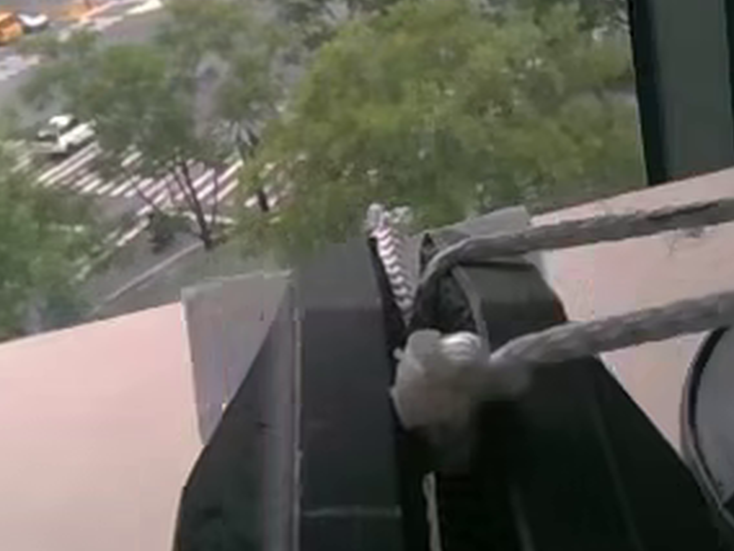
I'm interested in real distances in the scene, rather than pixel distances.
The vector from pixel column 388, row 391 to pixel column 562, row 482 has a length of 13 mm.
Pixel column 724, row 16 sits 901 mm from the camera.
The range from the camera to pixel column 388, row 391 is 71 mm.
Of the pair pixel column 360, row 329 and pixel column 404, row 21, the one farther out is pixel column 404, row 21.
